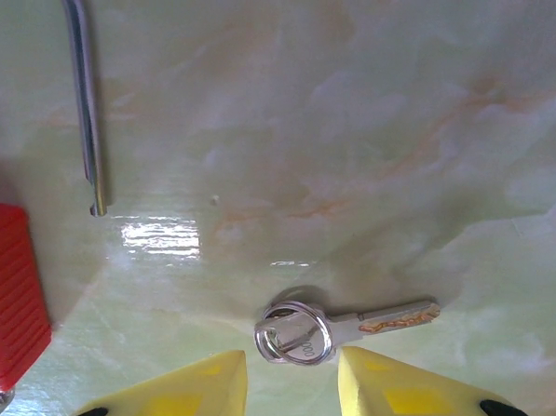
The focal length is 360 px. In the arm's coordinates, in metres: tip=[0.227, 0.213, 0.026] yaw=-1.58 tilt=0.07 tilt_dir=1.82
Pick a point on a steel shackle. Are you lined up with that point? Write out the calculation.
Steel shackle: at (86, 101)
Going straight down, the gripper lands at: (294, 325)
Offset right in the picture ≈ -0.045 m
Offset up in the picture ≈ 0.065 m
Picture right, in the arm's axes = (cos(yaw), sin(yaw)) = (cos(-1.58), sin(-1.58)) = (-0.009, -1.000)
Picture up, in the arm's axes = (-sin(yaw), cos(yaw)) = (1.000, -0.009)
Move = offset right * picture right + offset up * picture up = -0.045 * (-0.009, -1.000) + 0.065 * (1.000, -0.009) = (0.065, 0.044) m
Target = tip + move = (0.227, 0.213) + (0.065, 0.044) = (0.292, 0.257) m
Distance to move = sqrt(0.065^2 + 0.044^2) = 0.078 m
Lined up (within 0.02 m)? 0.078 >= 0.02, so no
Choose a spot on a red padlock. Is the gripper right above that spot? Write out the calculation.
Red padlock: at (8, 288)
Going straight down, the gripper lands at: (294, 325)
Offset right in the picture ≈ -0.070 m
Offset up in the picture ≈ 0.022 m
Picture right, in the arm's axes = (cos(yaw), sin(yaw)) = (cos(-1.58), sin(-1.58)) = (-0.009, -1.000)
Picture up, in the arm's axes = (-sin(yaw), cos(yaw)) = (1.000, -0.009)
Move = offset right * picture right + offset up * picture up = -0.070 * (-0.009, -1.000) + 0.022 * (1.000, -0.009) = (0.023, 0.070) m
Target = tip + move = (0.227, 0.213) + (0.023, 0.070) = (0.250, 0.283) m
Distance to move = sqrt(0.023^2 + 0.070^2) = 0.074 m
Lined up (within 0.02 m)? 0.074 >= 0.02, so no
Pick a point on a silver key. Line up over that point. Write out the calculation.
Silver key: at (358, 326)
Going straight down, the gripper lands at: (294, 325)
Offset right in the picture ≈ 0.018 m
Offset up in the picture ≈ 0.000 m
Picture right, in the arm's axes = (cos(yaw), sin(yaw)) = (cos(-1.58), sin(-1.58)) = (-0.009, -1.000)
Picture up, in the arm's axes = (-sin(yaw), cos(yaw)) = (1.000, -0.009)
Move = offset right * picture right + offset up * picture up = 0.018 * (-0.009, -1.000) + 0.000 * (1.000, -0.009) = (0.000, -0.018) m
Target = tip + move = (0.227, 0.213) + (0.000, -0.018) = (0.227, 0.195) m
Distance to move = sqrt(0.000^2 + (-0.018)^2) = 0.018 m
Lined up before the move (within 0.02 m)? 0.018 < 0.02, so yes
